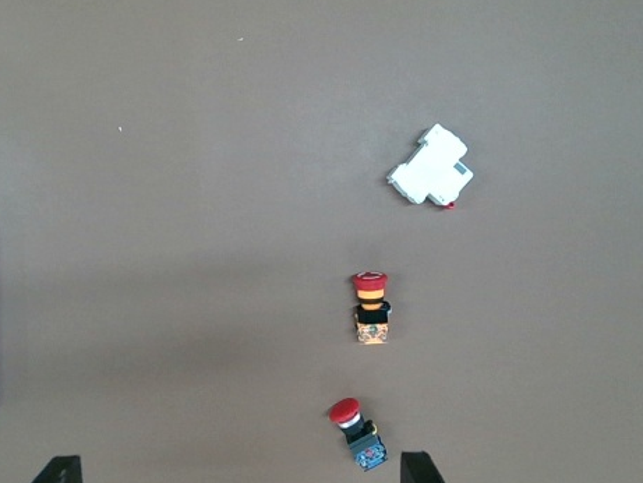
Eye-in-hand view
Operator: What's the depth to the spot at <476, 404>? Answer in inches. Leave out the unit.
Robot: 25.4
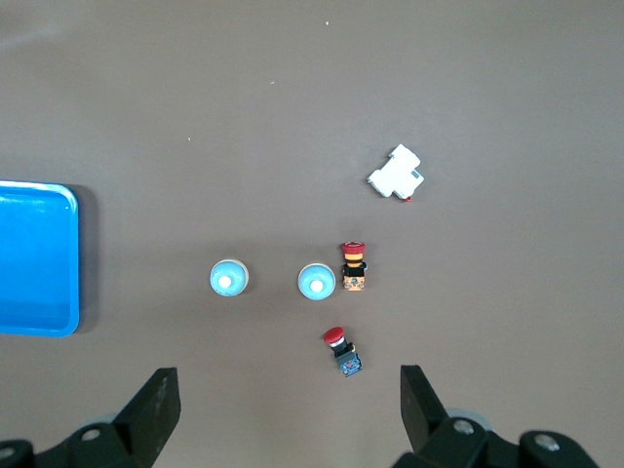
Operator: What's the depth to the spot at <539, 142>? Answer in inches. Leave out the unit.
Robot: 24.2
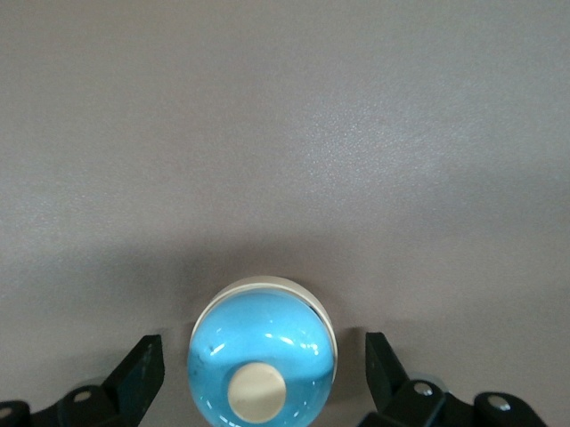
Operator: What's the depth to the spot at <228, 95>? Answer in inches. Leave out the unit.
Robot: 6.2
